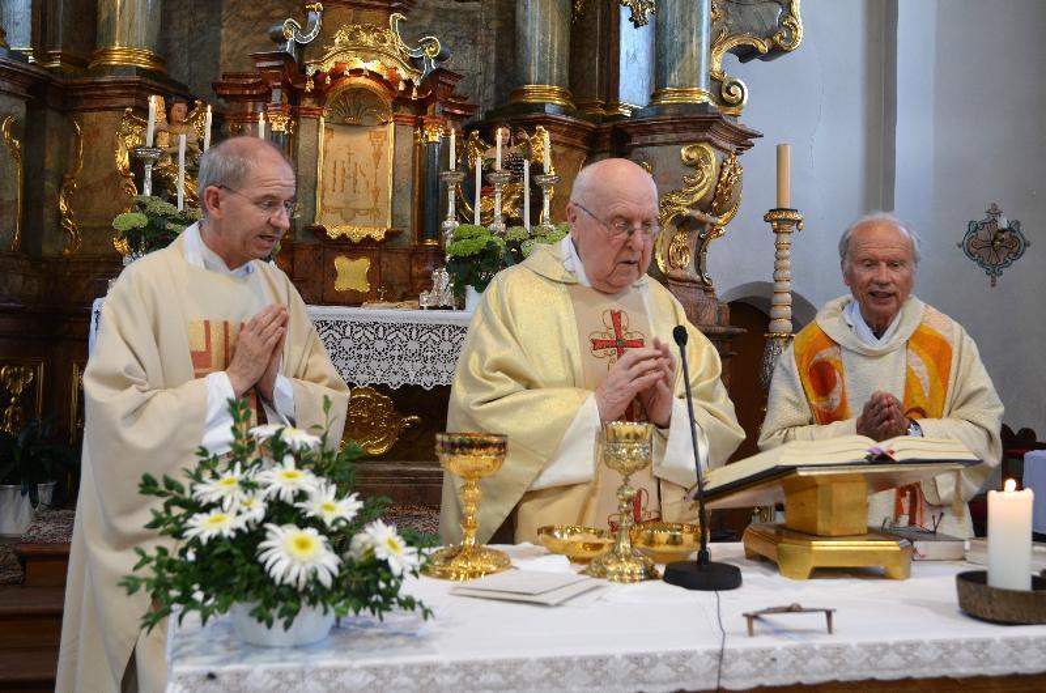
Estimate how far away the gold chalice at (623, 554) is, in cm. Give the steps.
Opposite edges: (623, 420), (622, 582)
Actual size ≈ 33.2 cm
Size in the image = √((623 − 622)² + (582 − 420)²) = 162 px
Focal length ≈ 1170 px
Distance from the camera = focal length × actual size ÷ size in the image = 1170 × 33.2 ÷ 162 = 239.8 cm
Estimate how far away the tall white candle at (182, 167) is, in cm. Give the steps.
Opposite edges: (182, 133), (180, 210)
Actual size ≈ 38.1 cm
Size in the image = √((182 − 180)² + (210 − 133)²) = 77 px
Distance from the camera = focal length × actual size ÷ size in the image = 1170 × 38.1 ÷ 77 = 578.9 cm
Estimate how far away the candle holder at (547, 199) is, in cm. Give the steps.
Opposite edges: (546, 173), (546, 229)
Actual size ≈ 31.7 cm
Size in the image = 229 − 173 = 56 px
Distance from the camera = focal length × actual size ÷ size in the image = 1170 × 31.7 ÷ 56 = 662.3 cm
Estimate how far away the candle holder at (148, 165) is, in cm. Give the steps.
Opposite edges: (153, 146), (141, 193)
Actual size ≈ 25.5 cm
Size in the image = √((153 − 141)² + (193 − 146)²) = 49 px
Distance from the camera = focal length × actual size ÷ size in the image = 1170 × 25.5 ÷ 49 = 608.9 cm
